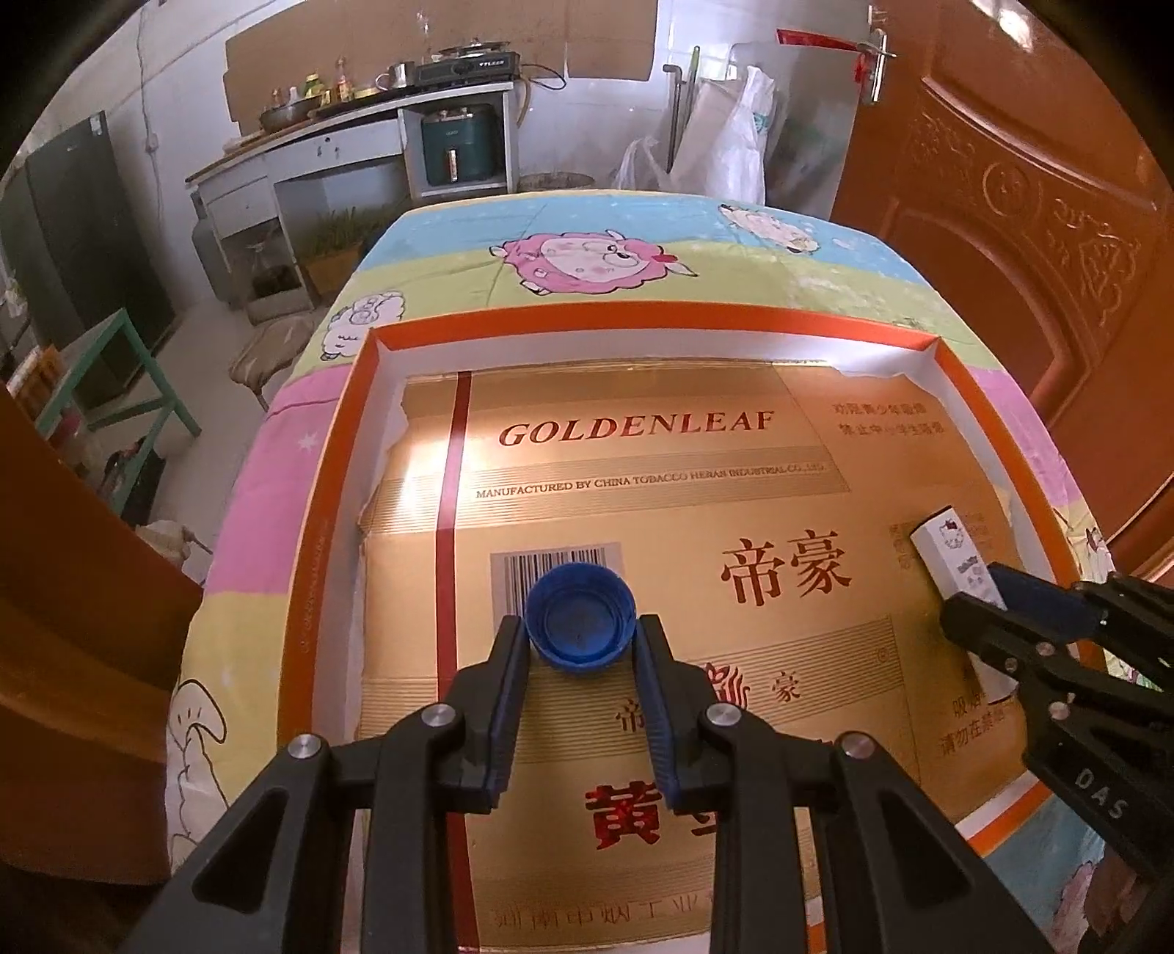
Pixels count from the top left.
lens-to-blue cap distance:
4.7 inches
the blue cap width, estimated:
1.1 inches
